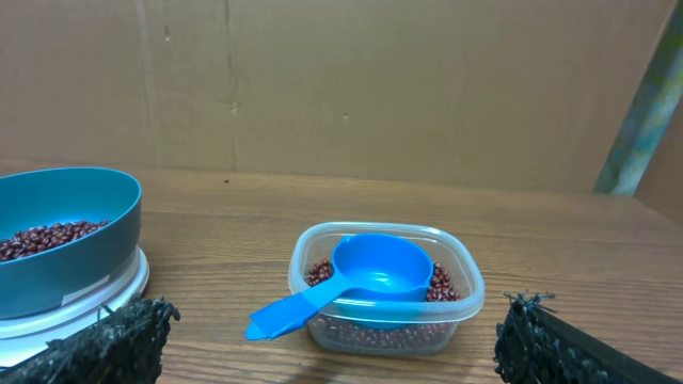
Give the two-axis move, ignoring depth, that centers the gripper on the white scale at (27, 332). Answer in a sentence.

Shift it 23.6cm left and 13.4cm down.

How far in front of the tool tip does the small blue scoop at (382, 267) sit along the tool axis, ignoring sideways offset? Tell me briefly.

20.2cm forward.

At what distance from the camera does the white scale at (27, 332) appear? Tell me briefly.

Looks like 26.0cm.

The small blue scoop at (382, 267) sideways from the fingers: how far? Tell me briefly.

Probably 4.1cm right.

